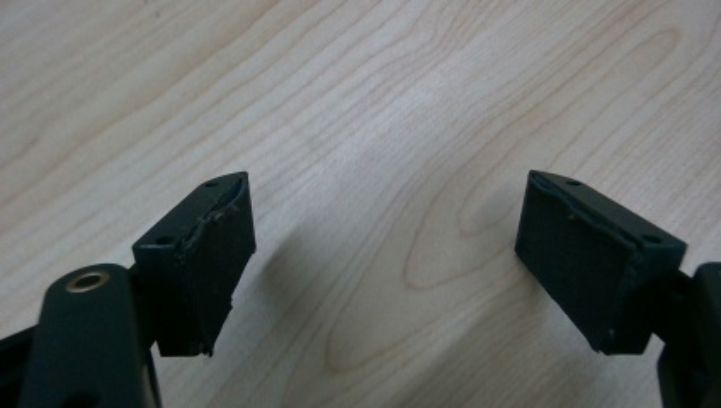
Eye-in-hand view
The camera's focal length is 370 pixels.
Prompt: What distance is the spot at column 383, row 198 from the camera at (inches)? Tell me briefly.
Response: About 4 inches.

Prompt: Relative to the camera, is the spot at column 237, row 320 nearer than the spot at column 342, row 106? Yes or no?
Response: yes

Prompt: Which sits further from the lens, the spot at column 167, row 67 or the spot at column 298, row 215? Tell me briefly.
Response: The spot at column 167, row 67 is deeper.

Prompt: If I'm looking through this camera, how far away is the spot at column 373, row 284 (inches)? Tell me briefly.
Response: Close to 4 inches.

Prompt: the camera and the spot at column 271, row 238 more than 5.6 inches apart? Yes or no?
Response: no

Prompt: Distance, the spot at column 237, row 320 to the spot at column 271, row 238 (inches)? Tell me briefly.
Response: 1 inch

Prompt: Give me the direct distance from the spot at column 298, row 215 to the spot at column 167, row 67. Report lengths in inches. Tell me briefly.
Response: Somewhere around 3 inches.

